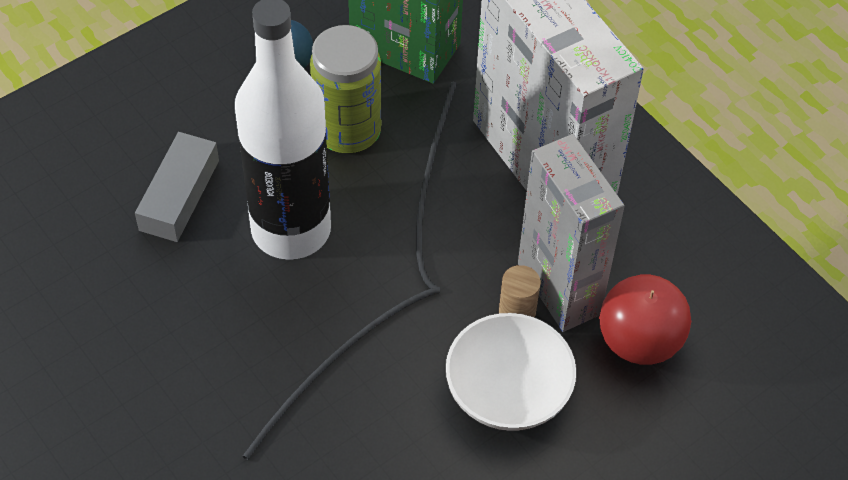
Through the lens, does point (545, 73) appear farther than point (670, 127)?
No

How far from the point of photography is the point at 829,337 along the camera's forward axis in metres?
1.434

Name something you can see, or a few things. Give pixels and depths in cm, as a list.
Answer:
- bottle (283,142): 132.0 cm
- box (554,83): 135.5 cm

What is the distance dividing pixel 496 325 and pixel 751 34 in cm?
151.4

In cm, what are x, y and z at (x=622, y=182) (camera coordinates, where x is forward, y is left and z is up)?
(152.6, -19.3, 5.6)

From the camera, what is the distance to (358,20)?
156.9 centimetres

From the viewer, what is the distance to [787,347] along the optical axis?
4.682 feet

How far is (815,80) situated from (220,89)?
4.707ft

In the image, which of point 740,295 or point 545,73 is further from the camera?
point 740,295

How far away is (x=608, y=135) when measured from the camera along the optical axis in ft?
4.556

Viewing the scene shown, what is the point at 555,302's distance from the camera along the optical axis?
55.82 inches

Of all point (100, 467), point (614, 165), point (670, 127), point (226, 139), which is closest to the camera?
point (100, 467)

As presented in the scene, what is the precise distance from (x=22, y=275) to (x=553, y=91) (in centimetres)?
51.9

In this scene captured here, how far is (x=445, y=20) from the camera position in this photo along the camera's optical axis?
1.539m

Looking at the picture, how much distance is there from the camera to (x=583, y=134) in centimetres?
136.3

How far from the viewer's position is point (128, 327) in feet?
4.678

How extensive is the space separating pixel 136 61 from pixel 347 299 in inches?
14.14

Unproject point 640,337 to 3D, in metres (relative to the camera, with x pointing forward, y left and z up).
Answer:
(1.361, -0.188, -0.085)
